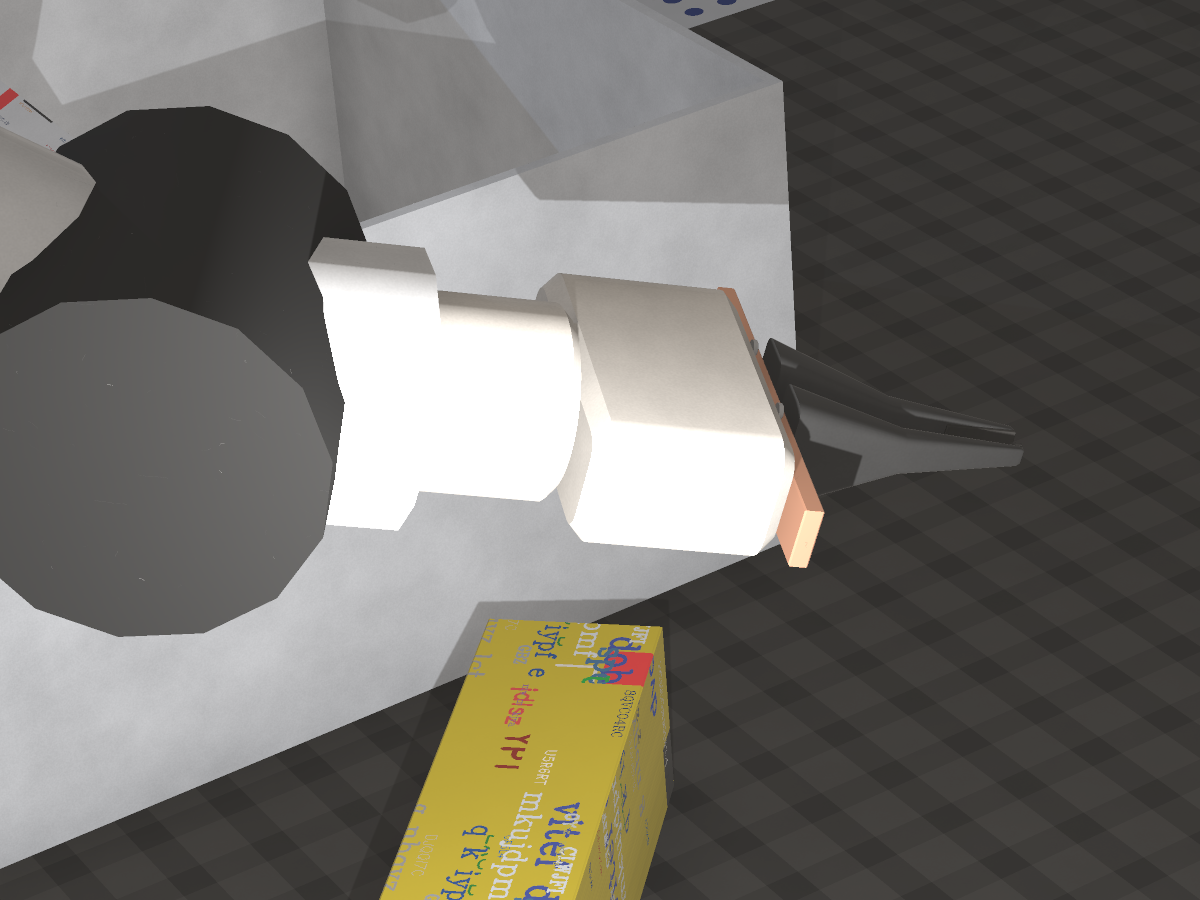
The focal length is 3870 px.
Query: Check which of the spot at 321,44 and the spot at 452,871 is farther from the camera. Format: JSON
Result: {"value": "spot at 321,44"}
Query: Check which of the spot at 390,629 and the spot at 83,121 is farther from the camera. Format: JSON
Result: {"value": "spot at 83,121"}
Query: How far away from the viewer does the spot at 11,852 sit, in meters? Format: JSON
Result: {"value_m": 1.53}
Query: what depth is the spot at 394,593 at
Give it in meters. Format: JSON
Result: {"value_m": 1.59}
